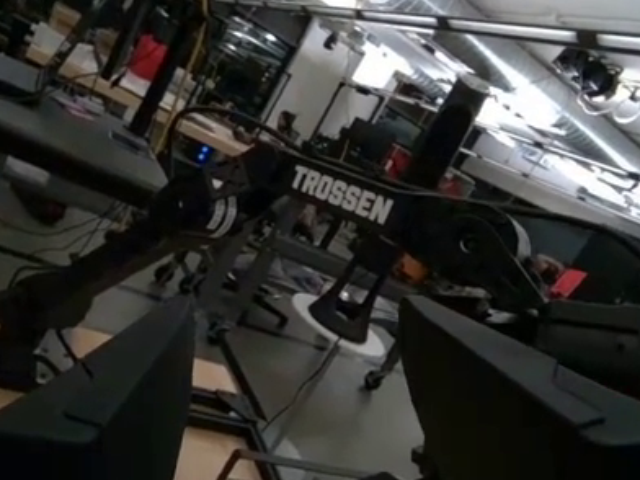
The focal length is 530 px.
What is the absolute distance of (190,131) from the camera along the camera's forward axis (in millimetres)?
2406

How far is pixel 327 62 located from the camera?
217.18 inches

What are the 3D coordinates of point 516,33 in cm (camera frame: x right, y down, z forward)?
(127.0, -135.5, 364.4)

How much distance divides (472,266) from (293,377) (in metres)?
2.77

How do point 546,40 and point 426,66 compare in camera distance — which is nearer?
point 546,40

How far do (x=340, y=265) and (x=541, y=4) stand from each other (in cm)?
327.4

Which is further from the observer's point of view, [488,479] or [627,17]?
[627,17]

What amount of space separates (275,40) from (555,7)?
2.49 meters

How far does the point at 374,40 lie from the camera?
214.88 inches

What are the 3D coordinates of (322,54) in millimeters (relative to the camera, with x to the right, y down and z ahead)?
(11, -1909, 5487)

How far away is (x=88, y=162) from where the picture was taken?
37.54 inches

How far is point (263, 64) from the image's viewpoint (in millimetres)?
5274

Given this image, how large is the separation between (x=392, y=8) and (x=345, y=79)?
0.80m

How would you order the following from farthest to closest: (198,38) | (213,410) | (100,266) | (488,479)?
(198,38) > (213,410) > (100,266) > (488,479)

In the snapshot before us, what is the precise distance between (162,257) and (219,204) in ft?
0.33

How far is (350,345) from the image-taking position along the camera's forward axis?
2176mm

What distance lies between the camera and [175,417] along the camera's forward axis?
88mm

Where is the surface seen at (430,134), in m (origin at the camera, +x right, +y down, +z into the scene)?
(0.369, -0.361, 1.880)

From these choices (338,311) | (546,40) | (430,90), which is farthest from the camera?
(430,90)

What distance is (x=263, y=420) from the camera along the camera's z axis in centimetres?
242.2

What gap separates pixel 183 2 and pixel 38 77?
0.40m

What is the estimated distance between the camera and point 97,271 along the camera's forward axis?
552 millimetres

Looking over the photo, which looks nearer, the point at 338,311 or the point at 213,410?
the point at 213,410
